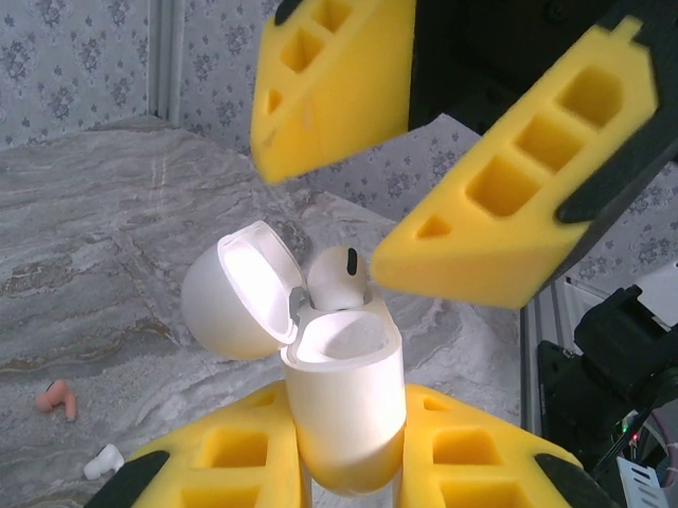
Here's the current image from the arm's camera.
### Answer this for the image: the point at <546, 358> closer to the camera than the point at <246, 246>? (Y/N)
N

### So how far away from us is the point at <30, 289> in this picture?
14.8in

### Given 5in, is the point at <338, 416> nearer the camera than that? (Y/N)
Y

